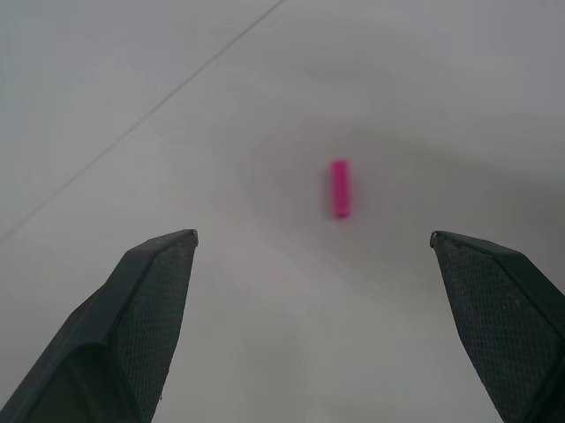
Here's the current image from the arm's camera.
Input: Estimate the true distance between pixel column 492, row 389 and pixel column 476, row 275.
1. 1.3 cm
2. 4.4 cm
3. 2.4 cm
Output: 3
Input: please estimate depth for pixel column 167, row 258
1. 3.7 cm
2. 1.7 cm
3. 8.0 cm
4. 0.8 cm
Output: 3
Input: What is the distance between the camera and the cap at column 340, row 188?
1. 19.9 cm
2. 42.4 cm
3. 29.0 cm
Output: 1
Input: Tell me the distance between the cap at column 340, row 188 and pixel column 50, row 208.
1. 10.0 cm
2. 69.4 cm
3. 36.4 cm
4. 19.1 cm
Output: 4
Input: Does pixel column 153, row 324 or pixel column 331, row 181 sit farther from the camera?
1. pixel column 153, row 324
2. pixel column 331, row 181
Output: 2
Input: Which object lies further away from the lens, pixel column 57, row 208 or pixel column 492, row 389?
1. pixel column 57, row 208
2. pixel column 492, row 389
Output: 1
